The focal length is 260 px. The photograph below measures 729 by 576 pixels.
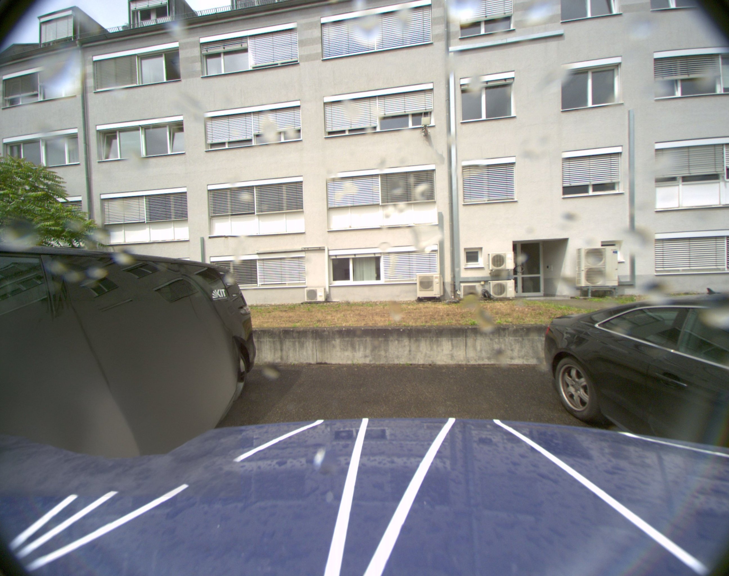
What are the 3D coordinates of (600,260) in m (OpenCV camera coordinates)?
(7.76, -1.01, 8.47)

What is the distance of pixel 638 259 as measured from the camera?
8842 millimetres

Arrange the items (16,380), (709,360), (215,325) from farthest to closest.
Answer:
(215,325) > (709,360) > (16,380)

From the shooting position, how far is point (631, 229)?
880 cm

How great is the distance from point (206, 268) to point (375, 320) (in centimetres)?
858

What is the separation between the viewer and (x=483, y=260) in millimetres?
9525

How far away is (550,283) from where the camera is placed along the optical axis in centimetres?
1039

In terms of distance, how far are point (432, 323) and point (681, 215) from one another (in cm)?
1008

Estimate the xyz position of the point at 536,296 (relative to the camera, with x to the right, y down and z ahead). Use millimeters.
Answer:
(7226, 236, 10850)

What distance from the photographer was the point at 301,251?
10.4 m

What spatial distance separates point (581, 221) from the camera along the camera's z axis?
9.02m

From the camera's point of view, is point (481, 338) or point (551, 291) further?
point (551, 291)

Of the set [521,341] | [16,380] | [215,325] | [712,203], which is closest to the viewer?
[16,380]

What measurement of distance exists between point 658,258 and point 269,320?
13063 millimetres

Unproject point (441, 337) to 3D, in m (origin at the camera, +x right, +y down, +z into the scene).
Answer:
(1.31, 0.81, 4.47)

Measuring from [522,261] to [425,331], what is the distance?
26.9 feet

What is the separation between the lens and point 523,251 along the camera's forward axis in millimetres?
12591

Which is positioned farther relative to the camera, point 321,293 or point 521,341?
point 321,293

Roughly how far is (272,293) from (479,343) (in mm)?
8552

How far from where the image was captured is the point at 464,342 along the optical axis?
440cm

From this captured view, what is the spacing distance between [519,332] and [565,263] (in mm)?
6734

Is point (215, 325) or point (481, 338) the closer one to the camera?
point (215, 325)

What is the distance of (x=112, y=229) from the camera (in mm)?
11662
